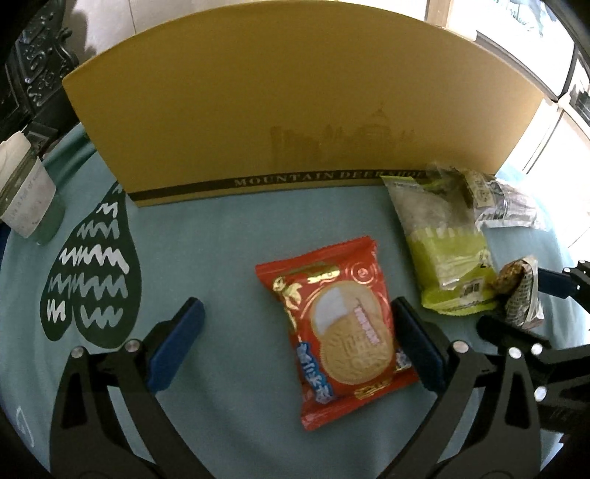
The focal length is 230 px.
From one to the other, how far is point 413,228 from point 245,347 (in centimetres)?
11.1

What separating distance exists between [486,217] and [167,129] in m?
0.196

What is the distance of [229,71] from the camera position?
0.257ft

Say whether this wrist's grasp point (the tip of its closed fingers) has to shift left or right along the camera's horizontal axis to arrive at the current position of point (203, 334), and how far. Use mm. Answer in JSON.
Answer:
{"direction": "left", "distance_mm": 48}

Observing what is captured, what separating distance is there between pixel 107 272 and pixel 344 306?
6.26 inches

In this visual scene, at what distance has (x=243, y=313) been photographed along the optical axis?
0.112m

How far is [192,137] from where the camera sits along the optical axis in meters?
0.107

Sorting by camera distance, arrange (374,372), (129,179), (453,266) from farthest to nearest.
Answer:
(129,179) > (453,266) > (374,372)

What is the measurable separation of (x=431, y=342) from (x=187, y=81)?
15.2 centimetres

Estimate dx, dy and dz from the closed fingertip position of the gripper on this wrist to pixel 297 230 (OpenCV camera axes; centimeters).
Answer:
(0.2, -3.7, 0.7)

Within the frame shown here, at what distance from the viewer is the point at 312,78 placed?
86 millimetres

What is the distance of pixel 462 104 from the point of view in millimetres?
90

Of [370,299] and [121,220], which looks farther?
[121,220]

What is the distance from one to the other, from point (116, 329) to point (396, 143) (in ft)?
0.693

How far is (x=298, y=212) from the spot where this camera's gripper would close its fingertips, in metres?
0.051

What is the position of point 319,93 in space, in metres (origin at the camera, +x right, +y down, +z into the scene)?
(0.012, -0.067, 0.093)

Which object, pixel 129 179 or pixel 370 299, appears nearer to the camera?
pixel 370 299

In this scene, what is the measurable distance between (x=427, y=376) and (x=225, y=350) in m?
0.094

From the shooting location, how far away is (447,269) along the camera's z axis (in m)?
0.102

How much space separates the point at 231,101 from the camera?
93 millimetres

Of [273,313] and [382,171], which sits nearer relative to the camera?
[273,313]

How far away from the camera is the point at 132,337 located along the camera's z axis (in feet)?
0.330

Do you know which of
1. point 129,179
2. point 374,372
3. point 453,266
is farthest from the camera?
point 129,179

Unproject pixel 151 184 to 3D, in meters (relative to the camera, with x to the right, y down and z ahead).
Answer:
(-0.098, -0.035, 0.132)

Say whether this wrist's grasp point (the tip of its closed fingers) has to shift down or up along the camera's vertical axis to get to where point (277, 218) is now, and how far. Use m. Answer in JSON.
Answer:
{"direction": "up", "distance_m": 0.045}

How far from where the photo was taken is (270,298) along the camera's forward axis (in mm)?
116

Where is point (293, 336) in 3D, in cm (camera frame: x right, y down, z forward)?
(0.0, 4.5, 9.4)
